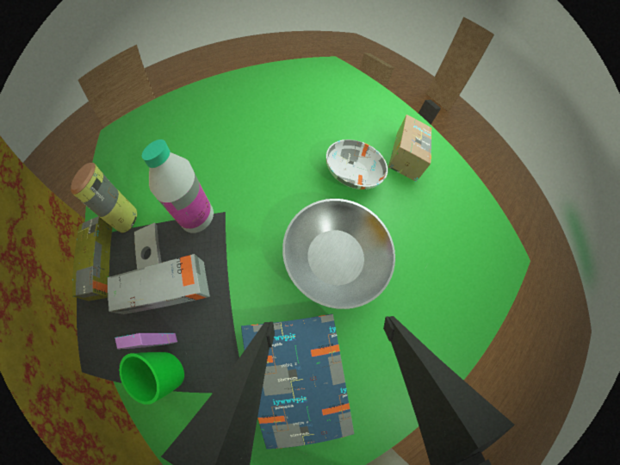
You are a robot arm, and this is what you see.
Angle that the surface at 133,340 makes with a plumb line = 90°
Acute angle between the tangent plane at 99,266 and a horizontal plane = 90°
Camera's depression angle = 65°
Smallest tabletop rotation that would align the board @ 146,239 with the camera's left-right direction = 65°
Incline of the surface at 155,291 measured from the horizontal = 0°
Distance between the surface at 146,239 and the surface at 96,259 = 102 mm
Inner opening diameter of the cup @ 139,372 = 54 mm
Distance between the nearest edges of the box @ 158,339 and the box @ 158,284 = 39 mm
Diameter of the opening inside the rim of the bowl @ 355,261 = 142 mm
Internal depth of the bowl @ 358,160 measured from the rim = 28 mm
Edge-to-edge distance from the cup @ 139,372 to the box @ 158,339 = 7 mm
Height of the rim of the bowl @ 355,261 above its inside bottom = 31 mm
